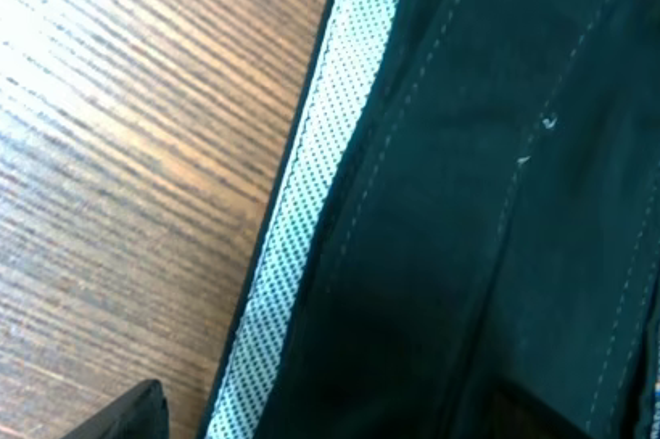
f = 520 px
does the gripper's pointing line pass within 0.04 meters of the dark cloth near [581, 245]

no

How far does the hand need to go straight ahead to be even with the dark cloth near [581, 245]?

5.2 centimeters

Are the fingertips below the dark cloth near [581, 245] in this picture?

yes

